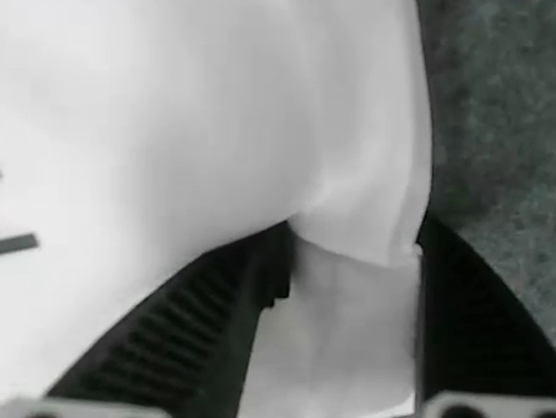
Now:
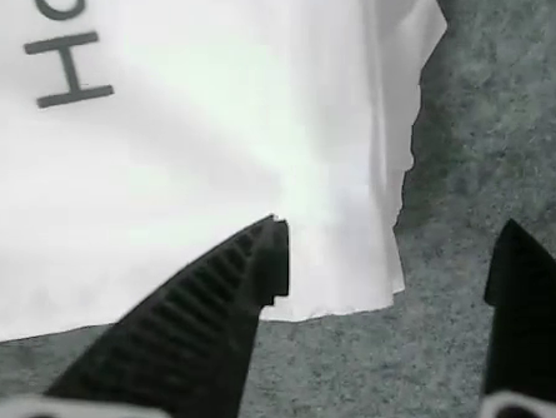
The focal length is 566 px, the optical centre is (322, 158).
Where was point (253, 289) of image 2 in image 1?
on the gripper
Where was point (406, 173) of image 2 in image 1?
moved
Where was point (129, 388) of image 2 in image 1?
on the gripper
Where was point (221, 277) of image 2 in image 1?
on the gripper
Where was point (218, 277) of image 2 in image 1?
on the gripper
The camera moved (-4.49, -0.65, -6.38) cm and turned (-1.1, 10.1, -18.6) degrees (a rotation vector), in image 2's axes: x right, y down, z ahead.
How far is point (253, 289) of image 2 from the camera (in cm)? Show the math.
In image 1: it moves with the camera, so can't triangulate
Depth by eye ≈ 11.1 cm
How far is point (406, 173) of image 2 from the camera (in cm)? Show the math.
In image 1: it moved, so can't triangulate
Depth by eye ≈ 17.4 cm
